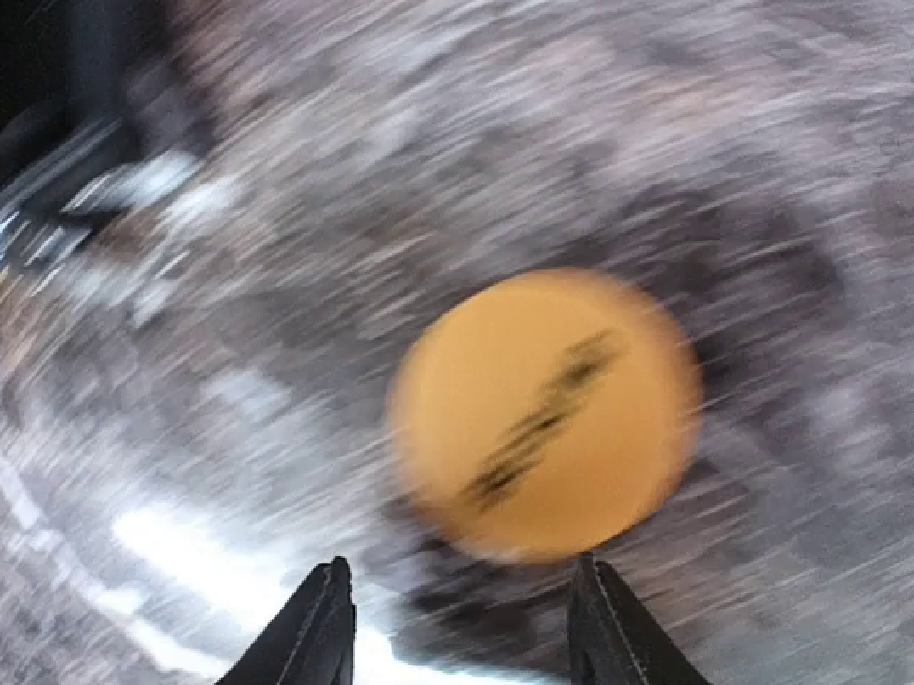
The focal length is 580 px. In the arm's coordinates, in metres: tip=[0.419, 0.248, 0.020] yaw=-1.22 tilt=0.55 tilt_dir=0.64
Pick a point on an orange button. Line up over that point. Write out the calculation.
Orange button: pixel (546, 405)
Going straight down, the gripper lands at: (469, 575)
Offset right in the picture ~ 0.014 m
Offset up in the picture ~ 0.033 m
Picture right, in the arm's axes = (cos(yaw), sin(yaw)) = (cos(-1.22), sin(-1.22)) = (0.344, -0.939)
Picture up, in the arm's axes = (-sin(yaw), cos(yaw)) = (0.939, 0.344)
Move = offset right * picture right + offset up * picture up = 0.014 * (0.344, -0.939) + 0.033 * (0.939, 0.344) = (0.036, -0.002) m
Target = tip + move = (0.419, 0.248) + (0.036, -0.002) = (0.455, 0.246) m
Distance to move = sqrt(0.036**2 + (-0.002)**2) = 0.036 m
Already lined up (within 0.02 m)? 0.036 >= 0.02, so no
